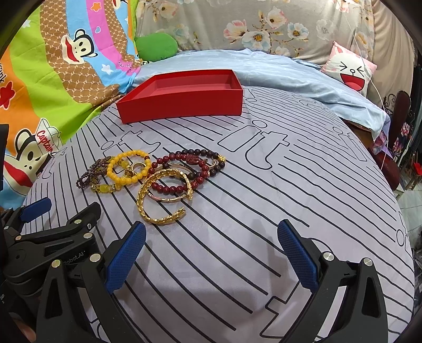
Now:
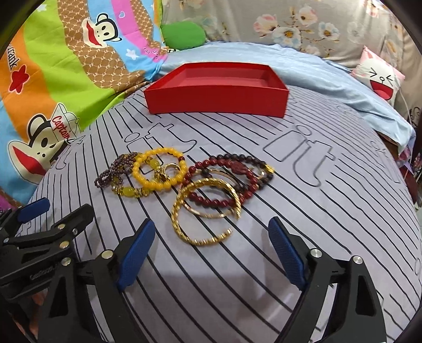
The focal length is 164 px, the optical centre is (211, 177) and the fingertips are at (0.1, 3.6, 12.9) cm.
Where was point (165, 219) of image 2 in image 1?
[133, 206]
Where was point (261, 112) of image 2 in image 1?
[220, 112]
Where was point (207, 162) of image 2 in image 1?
[167, 158]
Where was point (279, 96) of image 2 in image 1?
[235, 96]
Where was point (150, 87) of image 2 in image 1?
[122, 99]
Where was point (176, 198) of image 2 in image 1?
[141, 188]
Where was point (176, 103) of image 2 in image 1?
[144, 112]
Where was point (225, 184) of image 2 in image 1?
[179, 173]
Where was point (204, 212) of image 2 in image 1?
[165, 198]
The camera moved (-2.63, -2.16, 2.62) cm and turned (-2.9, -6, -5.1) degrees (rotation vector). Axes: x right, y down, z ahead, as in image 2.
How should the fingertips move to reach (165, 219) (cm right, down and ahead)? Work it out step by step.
Match in image 1: (133, 206)
Lens distortion: small
With the camera's turn undone = (133, 206) rotated by (2.9, 6, 5.1) degrees = (152, 191)
Disparity in y = 191 - 219 = -28 px
Pixels from centre = 191 - 177 = 14 px
Depth = (focal length * move down - pixels from centre * move ahead) / disparity = (164 * (-2.16) - 14 * 2.62) / (-28) = (-354.24 - 36.68) / (-28) = -390.92 / (-28) = 14.0 cm
Right of the camera ~ -4.1 cm
Down from the camera ~ 3.7 cm
From the fingertips = (right, down, depth) - fingertips = (-4.1, 3.7, 14.0) - (0.1, 3.6, 12.9) = (-4.2, 0.1, 1.1) cm
Between the fingers? maybe
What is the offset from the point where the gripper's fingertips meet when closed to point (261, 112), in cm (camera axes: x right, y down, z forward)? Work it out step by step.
Match in image 1: (220, 112)
Lens distortion: too large to triangulate
Estimated depth ~ 23.8 cm
Right of the camera ~ 8.0 cm
Down from the camera ~ -10.4 cm
From the fingertips = (right, down, depth) - fingertips = (8.0, -10.4, 23.8) - (0.1, 3.6, 12.9) = (7.9, -14.0, 10.9) cm
Between the fingers? no
